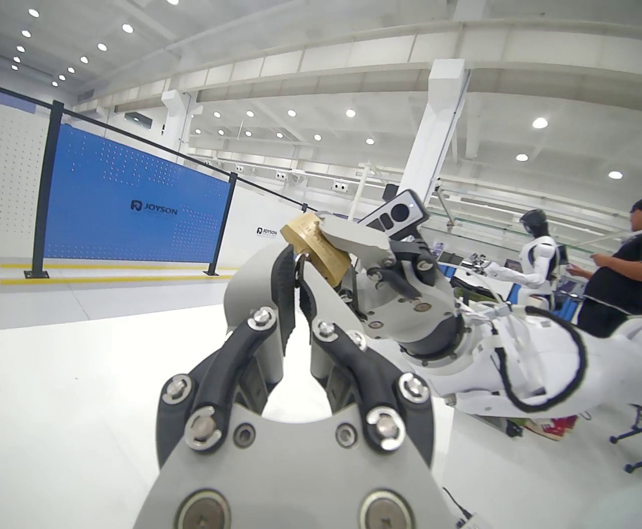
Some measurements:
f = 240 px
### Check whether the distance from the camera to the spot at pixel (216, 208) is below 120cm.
no

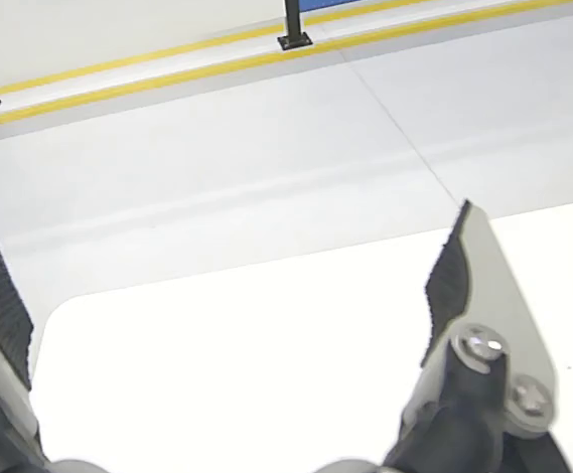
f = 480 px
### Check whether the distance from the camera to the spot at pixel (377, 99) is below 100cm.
no

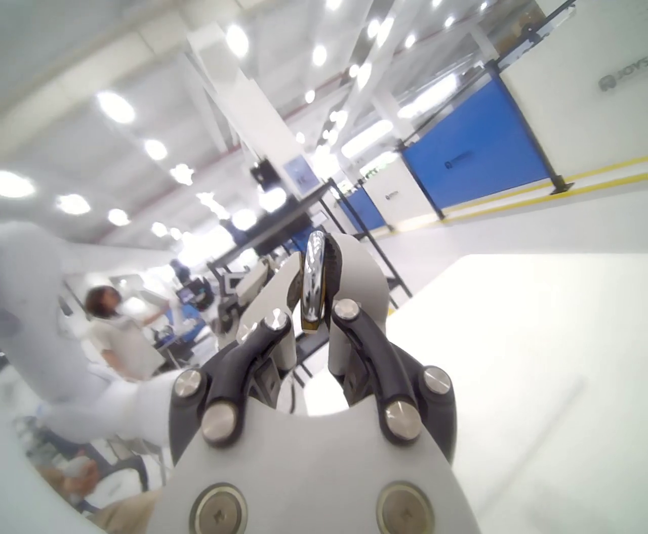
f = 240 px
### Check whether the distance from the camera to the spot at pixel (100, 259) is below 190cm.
no

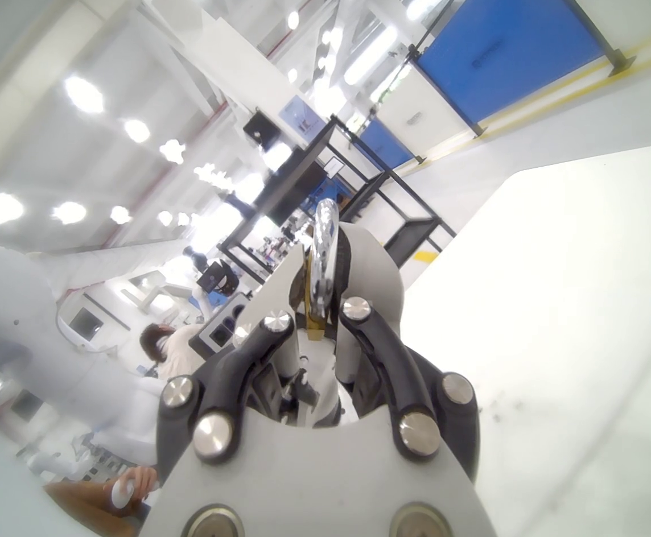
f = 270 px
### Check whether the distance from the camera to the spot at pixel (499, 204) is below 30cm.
no

